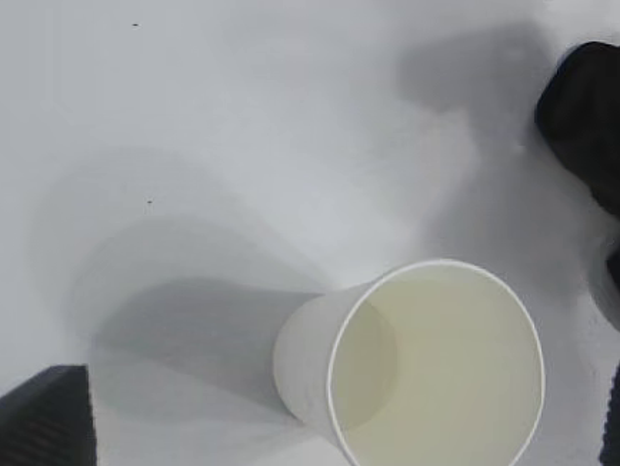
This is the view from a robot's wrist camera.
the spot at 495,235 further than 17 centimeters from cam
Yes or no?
yes
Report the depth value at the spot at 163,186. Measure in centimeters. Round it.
26 centimeters or so.
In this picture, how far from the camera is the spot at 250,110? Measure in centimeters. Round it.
The camera is 27 centimeters from the spot at 250,110.
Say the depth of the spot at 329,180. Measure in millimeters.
The camera is 283 millimeters from the spot at 329,180.
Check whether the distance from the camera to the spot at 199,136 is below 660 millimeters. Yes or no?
yes
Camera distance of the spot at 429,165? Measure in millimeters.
301 millimeters or so.
